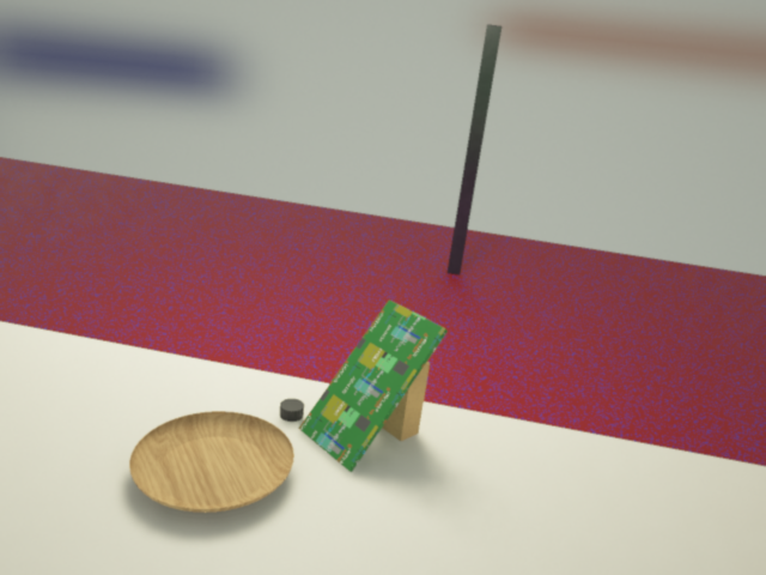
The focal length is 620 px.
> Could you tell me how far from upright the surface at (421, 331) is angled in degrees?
41
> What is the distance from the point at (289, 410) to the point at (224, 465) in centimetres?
15
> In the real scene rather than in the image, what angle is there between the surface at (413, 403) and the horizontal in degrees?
90
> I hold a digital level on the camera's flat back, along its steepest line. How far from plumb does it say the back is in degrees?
21
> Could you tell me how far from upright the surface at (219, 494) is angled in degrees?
90
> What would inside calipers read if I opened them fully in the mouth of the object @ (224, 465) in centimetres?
22
